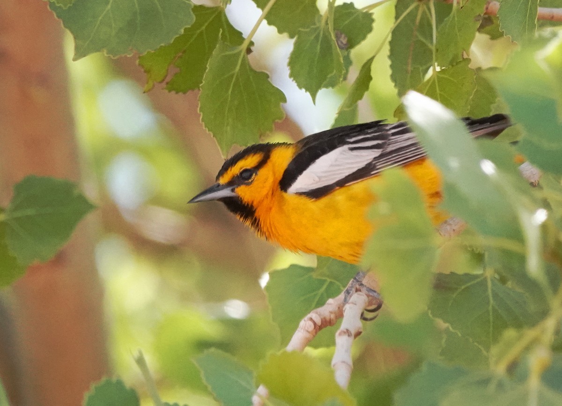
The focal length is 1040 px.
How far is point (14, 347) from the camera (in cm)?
61.6
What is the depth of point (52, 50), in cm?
57.0
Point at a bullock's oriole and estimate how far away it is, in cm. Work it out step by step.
Position in the image: (326, 184)
Endpoints: (189, 202), (508, 125)
Size in pixels = √((508 - 189)² + (202 - 125)²) = 328 px
Real size ≈ 15.5 cm
Distance from the camera = focal length · real size / size in pixels = 1040 · 15.5 / 328 = 49.1 cm
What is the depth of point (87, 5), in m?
0.39
